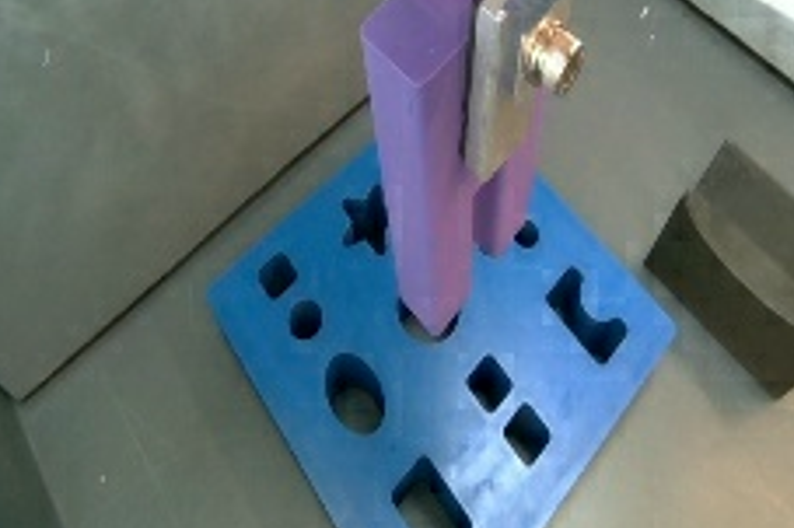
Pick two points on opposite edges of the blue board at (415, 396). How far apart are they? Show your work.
True span: about 23.1 cm
Edge pixels: (315, 484), (597, 238)
Apparent span = sqrt((597 - 315)^2 + (484 - 238)^2) = 374 px
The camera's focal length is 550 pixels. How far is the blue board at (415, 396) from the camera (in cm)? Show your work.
Distance = focal length * true span / apparent span = 550 * 23.1 / 374 = 34.0 cm
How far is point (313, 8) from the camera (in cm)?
46.0
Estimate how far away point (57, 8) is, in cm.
32.2
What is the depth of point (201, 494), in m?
0.366
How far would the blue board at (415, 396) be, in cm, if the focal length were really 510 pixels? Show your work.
Distance = focal length * true span / apparent span = 510 * 23.1 / 374 = 31.5 cm
